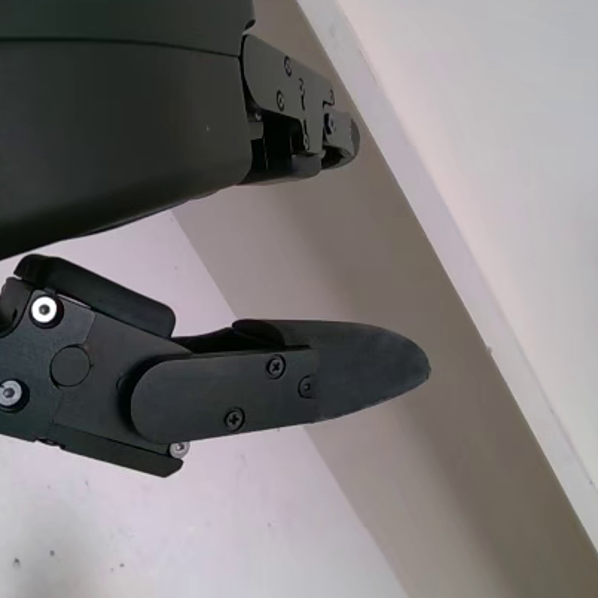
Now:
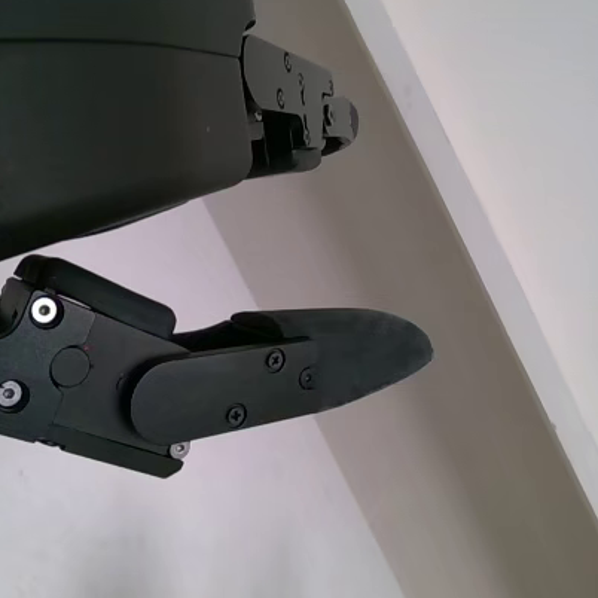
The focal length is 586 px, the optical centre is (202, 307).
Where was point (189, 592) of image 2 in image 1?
[140, 526]
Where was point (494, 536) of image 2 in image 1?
[442, 456]
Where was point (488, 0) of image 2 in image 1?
out of view
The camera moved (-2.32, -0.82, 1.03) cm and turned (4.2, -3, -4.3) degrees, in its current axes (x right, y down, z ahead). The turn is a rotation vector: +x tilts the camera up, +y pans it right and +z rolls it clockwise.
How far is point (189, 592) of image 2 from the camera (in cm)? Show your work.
Match in image 1: (140, 526)
Lens distortion: small
Corrected for the turn = (140, 526) rotated by (-4.2, 3, 4.3) degrees = (151, 571)
Parallax in x = 151 - 189 = -38 px
Pixels from centre = 151 - 202 = -51 px
Depth = (focal length * move right - pixels from centre * move ahead) / parallax = (586 * (-2.32) - (-51) * 1.03) / (-38) = (-1359.52 - (-52.53)) / (-38) = -1306.99 / (-38) = 34.4 cm
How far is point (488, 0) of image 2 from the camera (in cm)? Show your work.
Match in image 1: out of view, so can't triangulate
Depth by eye ≈ 56.6 cm
